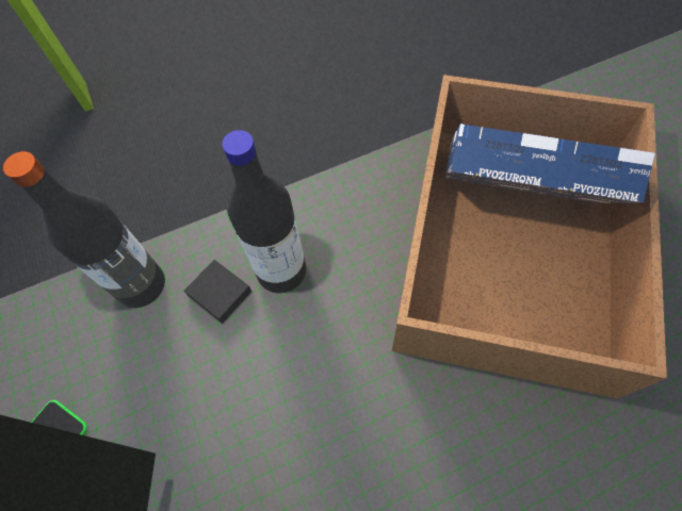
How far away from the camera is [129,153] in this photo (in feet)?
6.038

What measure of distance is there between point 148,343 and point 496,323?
49.2cm

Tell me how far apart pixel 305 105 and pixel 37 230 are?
3.355 ft

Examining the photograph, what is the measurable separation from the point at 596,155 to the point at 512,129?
21.2cm

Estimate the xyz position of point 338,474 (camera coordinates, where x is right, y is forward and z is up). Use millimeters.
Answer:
(-3, 641, -275)

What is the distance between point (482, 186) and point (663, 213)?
0.276 m

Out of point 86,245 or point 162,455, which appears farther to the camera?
point 162,455

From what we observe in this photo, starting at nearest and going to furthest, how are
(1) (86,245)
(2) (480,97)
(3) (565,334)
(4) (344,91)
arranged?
(1) (86,245), (3) (565,334), (2) (480,97), (4) (344,91)

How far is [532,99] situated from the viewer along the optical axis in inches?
29.87

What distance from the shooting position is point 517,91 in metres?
0.751

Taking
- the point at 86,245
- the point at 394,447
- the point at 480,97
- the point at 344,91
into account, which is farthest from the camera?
the point at 344,91

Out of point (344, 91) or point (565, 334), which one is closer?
point (565, 334)

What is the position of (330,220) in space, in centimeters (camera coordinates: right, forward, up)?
(-1.6, 80.2, 5.4)

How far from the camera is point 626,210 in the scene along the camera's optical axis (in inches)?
28.74

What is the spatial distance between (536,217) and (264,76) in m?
1.481

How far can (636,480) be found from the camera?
62.6 cm

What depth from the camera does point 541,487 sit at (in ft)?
2.056

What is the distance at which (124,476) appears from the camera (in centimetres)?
50.5

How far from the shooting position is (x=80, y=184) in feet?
5.868

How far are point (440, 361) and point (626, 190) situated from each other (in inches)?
12.58

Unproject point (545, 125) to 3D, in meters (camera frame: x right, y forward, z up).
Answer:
(0.319, 0.798, 0.204)

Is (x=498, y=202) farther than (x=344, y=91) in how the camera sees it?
No

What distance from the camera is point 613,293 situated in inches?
28.35
